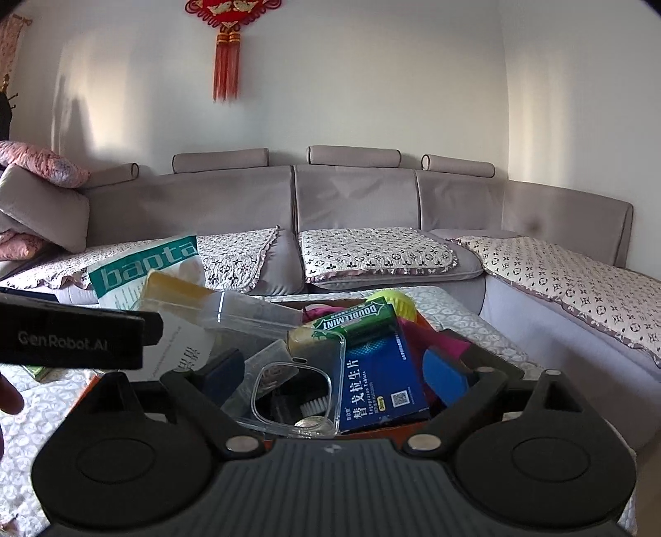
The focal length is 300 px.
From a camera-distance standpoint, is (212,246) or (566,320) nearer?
(566,320)

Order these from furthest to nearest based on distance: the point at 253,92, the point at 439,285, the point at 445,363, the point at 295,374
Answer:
the point at 253,92
the point at 439,285
the point at 295,374
the point at 445,363

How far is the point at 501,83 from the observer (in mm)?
1375

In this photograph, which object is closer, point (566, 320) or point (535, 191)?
point (566, 320)

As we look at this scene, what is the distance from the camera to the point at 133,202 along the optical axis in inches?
46.00

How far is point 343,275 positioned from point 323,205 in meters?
0.628

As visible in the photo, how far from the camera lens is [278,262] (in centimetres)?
85.9

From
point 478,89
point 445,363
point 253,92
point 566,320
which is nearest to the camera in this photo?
point 445,363

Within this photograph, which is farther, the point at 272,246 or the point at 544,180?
the point at 544,180

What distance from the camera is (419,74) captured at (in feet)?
4.281

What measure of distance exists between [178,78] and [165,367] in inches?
60.87

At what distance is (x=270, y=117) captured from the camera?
4.147ft

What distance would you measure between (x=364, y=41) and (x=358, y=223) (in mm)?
969

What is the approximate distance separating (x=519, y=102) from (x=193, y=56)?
177.8 cm

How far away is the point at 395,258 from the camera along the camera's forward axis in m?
0.896

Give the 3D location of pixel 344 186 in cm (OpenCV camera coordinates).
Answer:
(4.0, -44.3, 136.8)

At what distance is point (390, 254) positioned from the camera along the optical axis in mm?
913

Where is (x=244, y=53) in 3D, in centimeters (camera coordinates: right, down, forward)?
(-43.4, -110.0, 112.4)

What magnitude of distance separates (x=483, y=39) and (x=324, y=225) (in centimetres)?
156.2

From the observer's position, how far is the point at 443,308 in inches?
17.83

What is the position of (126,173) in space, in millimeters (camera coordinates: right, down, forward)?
(-987, -521, 1144)

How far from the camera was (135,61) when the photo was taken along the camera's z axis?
98.9 cm

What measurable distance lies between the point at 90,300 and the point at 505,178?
2045 millimetres
